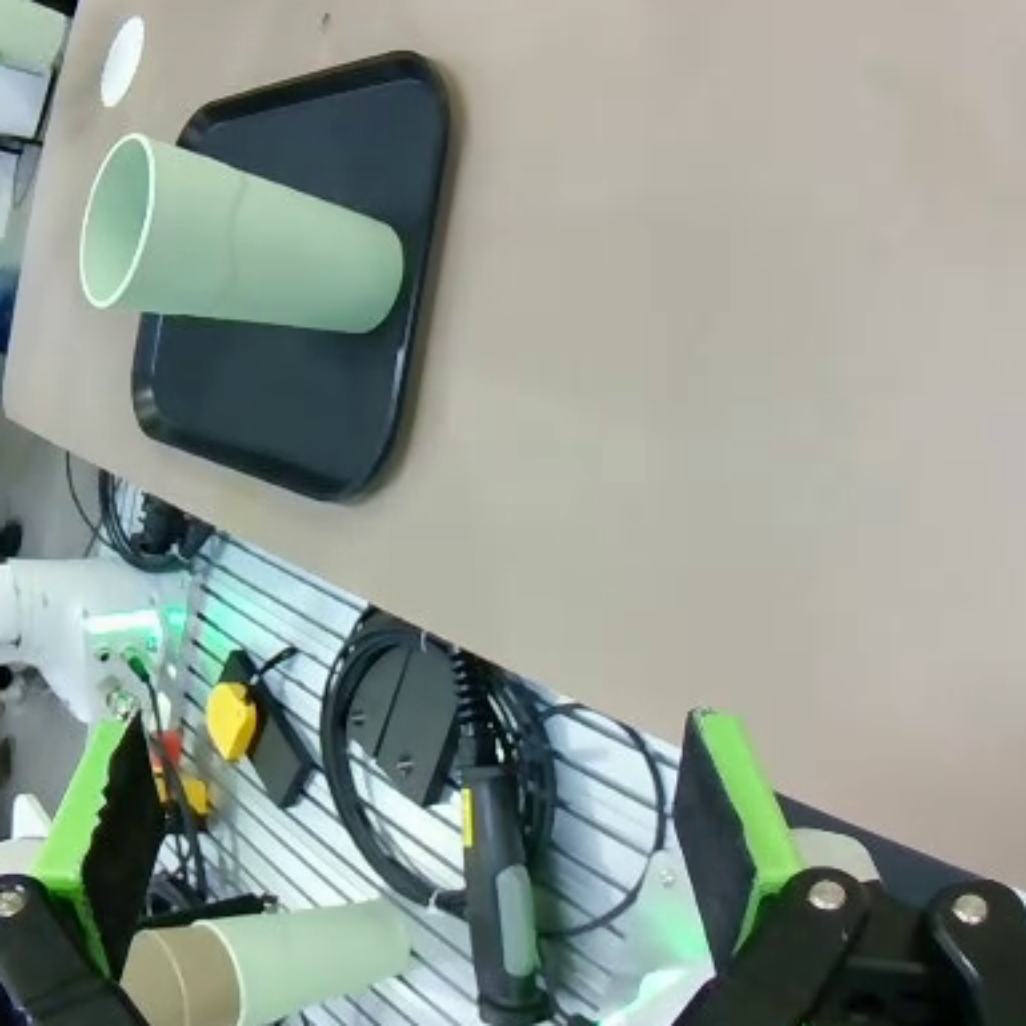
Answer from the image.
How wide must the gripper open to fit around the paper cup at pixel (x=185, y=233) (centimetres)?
7.4 cm, roughly.
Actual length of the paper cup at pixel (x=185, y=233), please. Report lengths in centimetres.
Somewhere around 17.2 cm.
